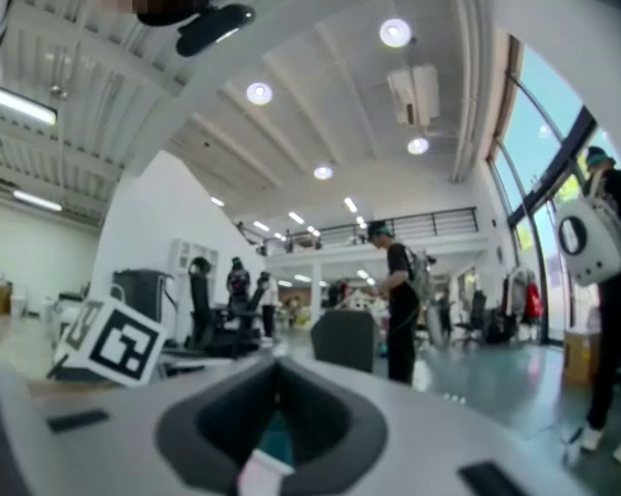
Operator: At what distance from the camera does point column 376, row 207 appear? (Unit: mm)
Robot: Roughly 6250 millimetres from the viewpoint.
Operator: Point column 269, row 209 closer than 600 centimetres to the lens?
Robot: no
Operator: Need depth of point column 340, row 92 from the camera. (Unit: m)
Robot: Point column 340, row 92 sits about 4.365 metres away.
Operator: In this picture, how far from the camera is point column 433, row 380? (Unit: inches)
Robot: It's 67.4 inches away.
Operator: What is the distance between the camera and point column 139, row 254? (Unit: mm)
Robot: Approximately 2267 millimetres.
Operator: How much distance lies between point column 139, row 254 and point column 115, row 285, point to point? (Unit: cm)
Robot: roughly 89.2 centimetres
